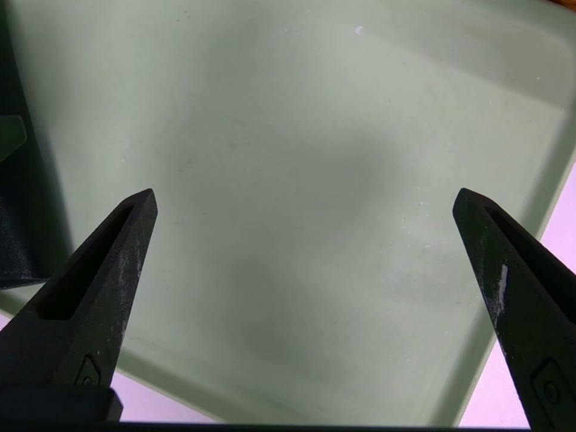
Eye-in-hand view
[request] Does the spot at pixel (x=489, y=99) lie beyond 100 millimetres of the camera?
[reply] Yes
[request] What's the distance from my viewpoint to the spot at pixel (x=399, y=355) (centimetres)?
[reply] 21.2 centimetres
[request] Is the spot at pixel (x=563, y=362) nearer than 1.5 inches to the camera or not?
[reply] No
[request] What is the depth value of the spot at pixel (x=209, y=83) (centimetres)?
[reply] 22.2 centimetres
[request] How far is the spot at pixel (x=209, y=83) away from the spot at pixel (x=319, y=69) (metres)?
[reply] 0.063 metres
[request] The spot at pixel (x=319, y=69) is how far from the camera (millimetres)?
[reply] 219 millimetres
